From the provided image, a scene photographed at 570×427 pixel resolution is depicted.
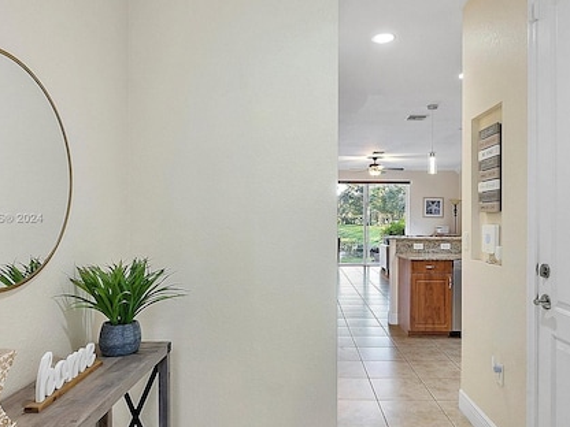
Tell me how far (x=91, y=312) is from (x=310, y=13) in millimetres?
1679

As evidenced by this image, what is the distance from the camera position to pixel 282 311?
233 cm

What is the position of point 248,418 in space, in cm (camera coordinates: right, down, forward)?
(-17, 99, 233)

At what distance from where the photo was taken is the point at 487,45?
262cm

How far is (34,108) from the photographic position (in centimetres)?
160

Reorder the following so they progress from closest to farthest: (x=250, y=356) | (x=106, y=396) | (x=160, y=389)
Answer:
(x=106, y=396), (x=160, y=389), (x=250, y=356)

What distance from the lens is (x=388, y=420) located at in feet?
9.60

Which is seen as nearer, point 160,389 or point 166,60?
point 160,389

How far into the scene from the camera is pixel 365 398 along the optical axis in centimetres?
331

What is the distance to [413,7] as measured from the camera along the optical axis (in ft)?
10.1

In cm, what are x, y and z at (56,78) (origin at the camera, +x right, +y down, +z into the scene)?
(-81, -48, 176)

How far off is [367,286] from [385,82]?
511cm

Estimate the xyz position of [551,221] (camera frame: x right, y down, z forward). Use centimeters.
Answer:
(108, 3, 192)

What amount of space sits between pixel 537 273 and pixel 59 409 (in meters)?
1.83

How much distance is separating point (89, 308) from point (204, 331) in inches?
22.1

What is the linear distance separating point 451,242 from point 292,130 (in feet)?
11.2

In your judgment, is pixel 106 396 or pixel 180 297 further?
pixel 180 297

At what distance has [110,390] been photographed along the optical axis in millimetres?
1499

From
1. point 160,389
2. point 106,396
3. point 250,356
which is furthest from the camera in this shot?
point 250,356

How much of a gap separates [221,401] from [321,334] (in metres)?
0.58

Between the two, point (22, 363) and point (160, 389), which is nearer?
point (22, 363)

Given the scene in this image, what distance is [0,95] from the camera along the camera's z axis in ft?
4.69

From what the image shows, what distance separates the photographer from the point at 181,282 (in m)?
2.36
